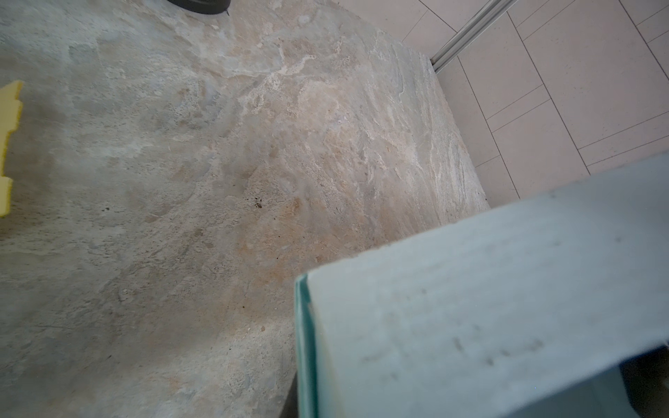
Prompt: Distance of the spot at pixel (525, 97) relative to the spot at pixel (135, 286) (centimeters)?
Response: It comes to 80.9cm.

Prompt: Of the spot at pixel (239, 205) and the spot at pixel (525, 97), which has the smaller depth?
Response: The closer one is the spot at pixel (239, 205).

Prompt: Depth reading at the spot at pixel (108, 111) (centimeters)?
Response: Somewhere near 19.1cm.

Prompt: How distant is the spot at pixel (108, 111) from the spot at pixel (77, 79) (centimeters)?
Response: I get 3.0cm.

Prompt: The spot at pixel (135, 286) vs the spot at pixel (247, 327), which is nearer the lens?
Response: The spot at pixel (135, 286), by the look of it.

